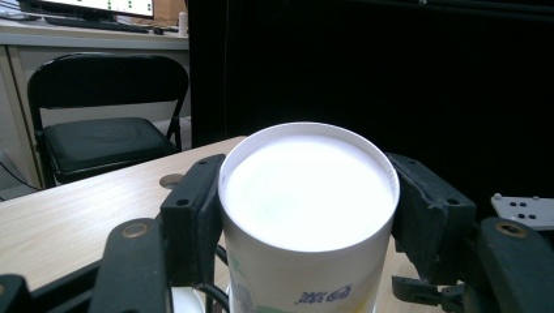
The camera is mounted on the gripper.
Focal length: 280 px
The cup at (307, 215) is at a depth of 8.0 cm.
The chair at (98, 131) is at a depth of 108.8 cm.
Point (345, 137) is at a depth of 9.7 cm.
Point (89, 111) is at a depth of 132.8 cm.
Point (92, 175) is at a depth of 92.9 cm.
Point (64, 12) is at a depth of 144.3 cm.
